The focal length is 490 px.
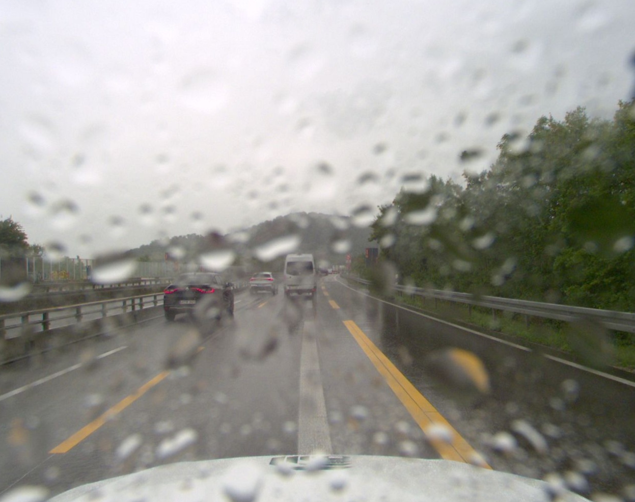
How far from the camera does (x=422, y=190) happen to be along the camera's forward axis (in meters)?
44.2

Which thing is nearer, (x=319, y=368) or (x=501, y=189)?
(x=319, y=368)

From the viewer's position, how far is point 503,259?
24.7 metres

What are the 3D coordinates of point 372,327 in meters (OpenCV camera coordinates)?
(7.49, 10.57, 68.18)

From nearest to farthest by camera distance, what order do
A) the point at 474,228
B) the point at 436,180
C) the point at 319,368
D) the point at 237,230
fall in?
the point at 319,368, the point at 474,228, the point at 436,180, the point at 237,230

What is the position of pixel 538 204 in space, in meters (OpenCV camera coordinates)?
(8.25, -1.71, 18.85)

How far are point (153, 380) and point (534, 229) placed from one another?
1638 centimetres

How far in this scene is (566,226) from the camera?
16179mm

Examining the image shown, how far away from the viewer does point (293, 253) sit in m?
28.6

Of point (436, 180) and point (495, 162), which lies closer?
point (495, 162)

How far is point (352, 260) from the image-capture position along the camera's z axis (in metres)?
69.1

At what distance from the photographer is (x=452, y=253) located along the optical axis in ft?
100

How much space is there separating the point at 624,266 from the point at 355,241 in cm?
5476

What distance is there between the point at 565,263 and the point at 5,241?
213 ft

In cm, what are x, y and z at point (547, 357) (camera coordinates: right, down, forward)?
(384, 178, 835)

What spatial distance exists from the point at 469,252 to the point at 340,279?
142 feet

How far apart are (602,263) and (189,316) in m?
12.5

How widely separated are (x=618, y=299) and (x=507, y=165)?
9.48m

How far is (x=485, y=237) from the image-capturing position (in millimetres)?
24107

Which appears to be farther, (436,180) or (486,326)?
(436,180)

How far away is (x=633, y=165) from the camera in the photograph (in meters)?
13.7

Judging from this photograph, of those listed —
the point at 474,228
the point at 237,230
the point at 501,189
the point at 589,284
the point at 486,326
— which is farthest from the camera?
the point at 237,230

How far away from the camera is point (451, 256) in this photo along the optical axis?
3146cm
